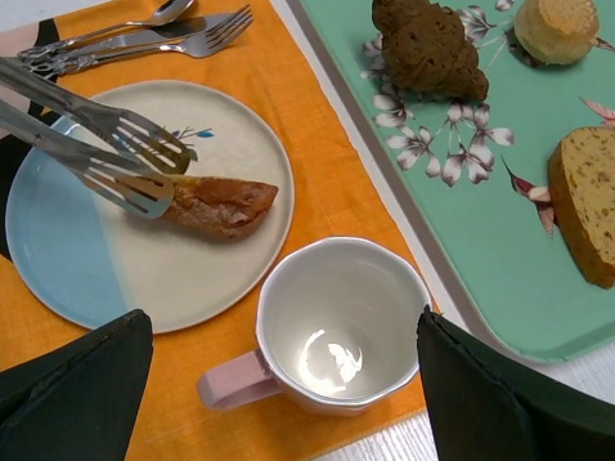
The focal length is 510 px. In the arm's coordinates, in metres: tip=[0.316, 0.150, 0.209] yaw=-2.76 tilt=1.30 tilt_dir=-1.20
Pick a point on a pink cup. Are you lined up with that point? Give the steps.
Pink cup: at (337, 325)
Going straight down, the gripper lands at: (285, 379)
Gap right in the image ≈ 0.032 m
Gap up in the image ≈ 0.053 m
Image right, in the arm's axes = (cos(yaw), sin(yaw)) = (cos(-2.76), sin(-2.76)) = (-0.928, -0.372)
Image up, in the arm's axes = (-sin(yaw), cos(yaw)) = (0.372, -0.928)
Move = gap right * image right + gap up * image up = 0.032 * (-0.928, -0.372) + 0.053 * (0.372, -0.928) = (-0.010, -0.061) m
Target = tip + move = (0.316, 0.150) + (-0.010, -0.061) = (0.306, 0.089) m
Distance to move = sqrt((-0.010)^2 + (-0.061)^2) = 0.062 m
Lined up (within 0.02 m)? 0.062 >= 0.02, so no
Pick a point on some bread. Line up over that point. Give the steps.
Bread: at (221, 204)
Going straight down, the gripper lands at: (285, 379)
Gap right in the image ≈ -0.047 m
Gap up in the image ≈ 0.132 m
Image right, in the arm's axes = (cos(yaw), sin(yaw)) = (cos(-2.76), sin(-2.76)) = (-0.928, -0.372)
Image up, in the arm's axes = (-sin(yaw), cos(yaw)) = (0.372, -0.928)
Move = gap right * image right + gap up * image up = -0.047 * (-0.928, -0.372) + 0.132 * (0.372, -0.928) = (0.093, -0.105) m
Target = tip + move = (0.316, 0.150) + (0.093, -0.105) = (0.409, 0.045) m
Distance to move = sqrt(0.093^2 + (-0.105)^2) = 0.140 m
Lined up before moving (within 0.02 m)? 0.140 >= 0.02, so no
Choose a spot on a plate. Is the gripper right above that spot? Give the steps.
Plate: at (62, 247)
Going straight down, the gripper lands at: (285, 379)
Gap right in the image ≈ -0.163 m
Gap up in the image ≈ 0.112 m
Image right, in the arm's axes = (cos(yaw), sin(yaw)) = (cos(-2.76), sin(-2.76)) = (-0.928, -0.372)
Image up, in the arm's axes = (-sin(yaw), cos(yaw)) = (0.372, -0.928)
Move = gap right * image right + gap up * image up = -0.163 * (-0.928, -0.372) + 0.112 * (0.372, -0.928) = (0.193, -0.043) m
Target = tip + move = (0.316, 0.150) + (0.193, -0.043) = (0.509, 0.107) m
Distance to move = sqrt(0.193^2 + (-0.043)^2) = 0.198 m
Lined up (within 0.02 m)? 0.198 >= 0.02, so no
